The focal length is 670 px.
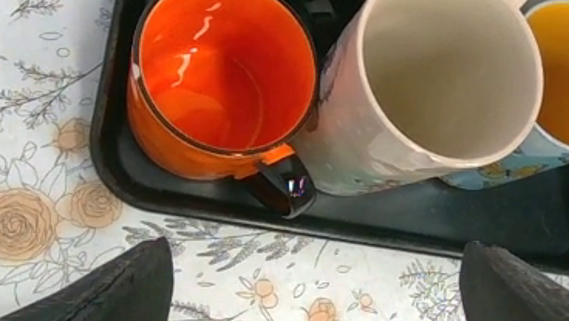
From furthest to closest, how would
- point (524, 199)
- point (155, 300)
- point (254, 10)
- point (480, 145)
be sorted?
1. point (524, 199)
2. point (254, 10)
3. point (480, 145)
4. point (155, 300)

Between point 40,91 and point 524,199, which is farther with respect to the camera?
point 524,199

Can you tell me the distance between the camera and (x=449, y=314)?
1.354ft

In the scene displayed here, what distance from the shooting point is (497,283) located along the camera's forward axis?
12.4 cm

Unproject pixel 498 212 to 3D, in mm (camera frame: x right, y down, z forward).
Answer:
(144, 35, 437)

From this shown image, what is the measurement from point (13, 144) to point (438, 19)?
0.229 m

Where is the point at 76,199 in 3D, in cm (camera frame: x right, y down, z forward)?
(-11.1, 2.1, 36.4)

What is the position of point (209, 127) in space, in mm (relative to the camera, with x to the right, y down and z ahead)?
(-42, -19, 384)

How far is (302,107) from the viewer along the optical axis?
318mm

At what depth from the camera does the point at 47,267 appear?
1.158 ft

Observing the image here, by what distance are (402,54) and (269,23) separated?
70mm

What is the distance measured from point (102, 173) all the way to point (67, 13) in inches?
3.82

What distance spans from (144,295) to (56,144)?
261 mm

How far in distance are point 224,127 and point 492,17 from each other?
16.1 cm

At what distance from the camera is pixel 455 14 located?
1.017ft

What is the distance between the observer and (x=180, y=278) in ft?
1.216

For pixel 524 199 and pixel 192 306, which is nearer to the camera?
pixel 192 306

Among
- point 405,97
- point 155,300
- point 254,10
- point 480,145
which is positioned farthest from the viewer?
point 405,97

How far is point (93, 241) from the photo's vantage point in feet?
1.188

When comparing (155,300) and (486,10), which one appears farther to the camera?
(486,10)

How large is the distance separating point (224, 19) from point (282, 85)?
0.045 m

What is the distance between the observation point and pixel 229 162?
12.65 inches

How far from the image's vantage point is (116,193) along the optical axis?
1.186 feet
